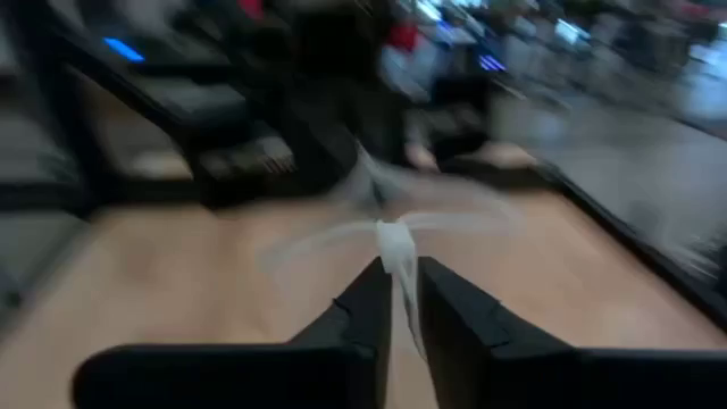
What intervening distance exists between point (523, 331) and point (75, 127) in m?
0.585

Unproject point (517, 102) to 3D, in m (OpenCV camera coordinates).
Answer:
(1.600, -1.101, 3.912)

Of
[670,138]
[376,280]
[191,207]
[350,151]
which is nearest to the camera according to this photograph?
[376,280]

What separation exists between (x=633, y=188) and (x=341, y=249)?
8.482 feet

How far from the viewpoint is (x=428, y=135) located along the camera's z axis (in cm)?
23.0

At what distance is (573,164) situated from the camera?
2664 mm

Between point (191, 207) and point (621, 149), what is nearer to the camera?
point (191, 207)

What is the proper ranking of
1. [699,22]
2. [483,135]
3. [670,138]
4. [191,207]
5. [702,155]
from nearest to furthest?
[483,135] < [191,207] < [702,155] < [670,138] < [699,22]

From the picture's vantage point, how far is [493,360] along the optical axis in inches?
2.16

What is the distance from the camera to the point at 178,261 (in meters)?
0.449

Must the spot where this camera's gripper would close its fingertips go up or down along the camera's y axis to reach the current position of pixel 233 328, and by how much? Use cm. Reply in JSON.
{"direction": "down", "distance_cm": 10.5}

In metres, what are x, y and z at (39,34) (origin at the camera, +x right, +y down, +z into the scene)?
(-0.370, -0.193, 0.410)

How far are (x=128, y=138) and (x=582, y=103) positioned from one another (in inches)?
175.62

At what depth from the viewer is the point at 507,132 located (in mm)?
3149

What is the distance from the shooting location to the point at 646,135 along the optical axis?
3.216m

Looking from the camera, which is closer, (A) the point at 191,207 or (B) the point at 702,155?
(A) the point at 191,207

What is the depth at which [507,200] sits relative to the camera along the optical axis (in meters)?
0.607

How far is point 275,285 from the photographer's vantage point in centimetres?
42.1

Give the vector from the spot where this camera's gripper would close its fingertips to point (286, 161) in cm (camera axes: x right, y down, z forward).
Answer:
(-5.9, -4.5, 11.0)

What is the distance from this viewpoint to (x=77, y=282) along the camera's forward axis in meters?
0.414

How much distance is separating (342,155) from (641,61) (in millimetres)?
5046

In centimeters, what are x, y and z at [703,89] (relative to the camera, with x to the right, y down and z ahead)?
(353.5, -122.8, 382.9)

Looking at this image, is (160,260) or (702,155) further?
(702,155)

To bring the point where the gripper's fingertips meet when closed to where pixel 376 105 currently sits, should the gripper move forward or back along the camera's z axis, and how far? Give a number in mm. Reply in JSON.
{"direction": "forward", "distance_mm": 96}

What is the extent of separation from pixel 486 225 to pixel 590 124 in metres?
3.519

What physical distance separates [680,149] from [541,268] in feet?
11.352

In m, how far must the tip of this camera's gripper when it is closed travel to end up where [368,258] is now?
0.363
